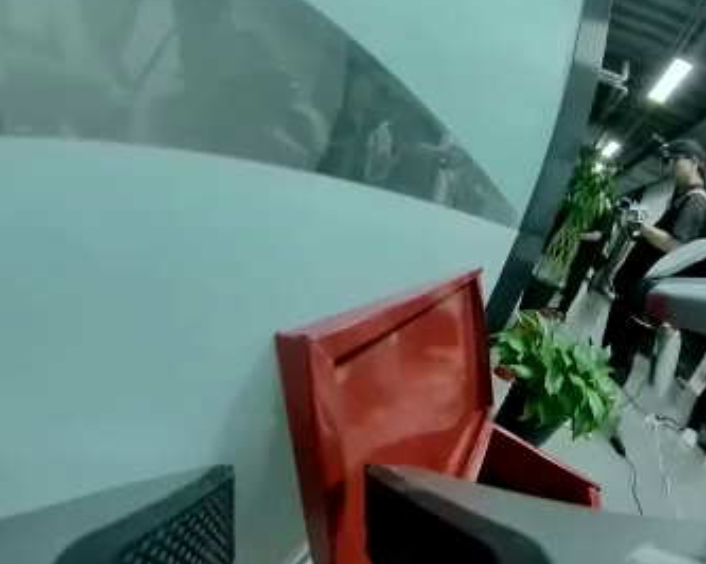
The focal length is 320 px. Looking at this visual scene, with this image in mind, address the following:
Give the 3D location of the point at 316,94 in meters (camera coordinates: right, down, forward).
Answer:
(-0.010, -0.057, 0.090)

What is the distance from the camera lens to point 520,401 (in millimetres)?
964

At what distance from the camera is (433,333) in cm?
25.9

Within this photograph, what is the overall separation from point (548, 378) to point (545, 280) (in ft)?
6.756

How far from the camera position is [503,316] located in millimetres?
1274

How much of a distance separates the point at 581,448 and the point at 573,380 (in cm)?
67.5

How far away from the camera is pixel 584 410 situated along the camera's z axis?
2.645 ft

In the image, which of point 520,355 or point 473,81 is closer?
point 473,81

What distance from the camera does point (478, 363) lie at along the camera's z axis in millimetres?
407

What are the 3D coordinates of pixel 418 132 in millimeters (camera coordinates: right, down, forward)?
(35, -76, 158)

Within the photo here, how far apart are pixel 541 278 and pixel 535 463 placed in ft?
8.811

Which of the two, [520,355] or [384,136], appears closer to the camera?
[384,136]

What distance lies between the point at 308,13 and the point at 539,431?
1203 mm

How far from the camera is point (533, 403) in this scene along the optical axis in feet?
2.887

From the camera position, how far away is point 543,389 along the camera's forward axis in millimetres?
881

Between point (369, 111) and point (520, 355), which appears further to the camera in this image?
point (520, 355)

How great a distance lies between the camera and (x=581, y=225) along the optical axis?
2703 mm
